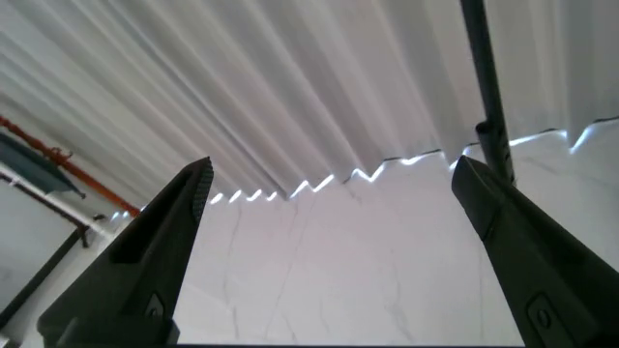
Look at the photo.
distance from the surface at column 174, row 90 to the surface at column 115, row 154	3 ft
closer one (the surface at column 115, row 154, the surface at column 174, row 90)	the surface at column 174, row 90
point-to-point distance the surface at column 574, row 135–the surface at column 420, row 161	2 ft
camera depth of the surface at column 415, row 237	4 ft
